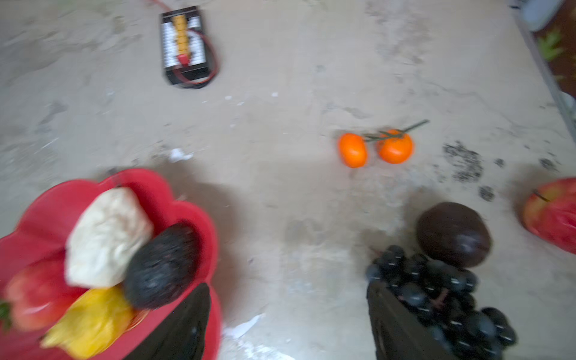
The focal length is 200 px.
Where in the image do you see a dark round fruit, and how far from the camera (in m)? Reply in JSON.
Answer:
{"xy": [454, 233], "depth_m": 0.188}

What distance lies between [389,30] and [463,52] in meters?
0.122

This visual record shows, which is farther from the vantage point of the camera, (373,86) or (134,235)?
(373,86)

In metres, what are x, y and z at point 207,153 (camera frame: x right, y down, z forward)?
(-0.112, -0.034, 0.284)

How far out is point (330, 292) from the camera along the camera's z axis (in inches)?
8.85

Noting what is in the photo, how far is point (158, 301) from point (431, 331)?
24.4 centimetres

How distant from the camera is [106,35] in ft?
1.201

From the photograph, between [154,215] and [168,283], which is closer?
[168,283]

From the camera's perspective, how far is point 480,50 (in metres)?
0.328

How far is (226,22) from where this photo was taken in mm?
368

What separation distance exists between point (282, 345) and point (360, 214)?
6.28 inches

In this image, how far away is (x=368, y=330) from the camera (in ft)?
0.697

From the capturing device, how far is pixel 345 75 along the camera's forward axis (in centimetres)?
32.0

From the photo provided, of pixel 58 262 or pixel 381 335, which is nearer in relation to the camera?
pixel 381 335

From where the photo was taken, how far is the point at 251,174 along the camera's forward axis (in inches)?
10.71

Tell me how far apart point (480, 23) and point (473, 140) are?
0.227m

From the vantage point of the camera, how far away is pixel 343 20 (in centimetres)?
36.1

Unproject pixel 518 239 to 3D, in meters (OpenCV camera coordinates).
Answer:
(0.270, 0.066, 0.236)
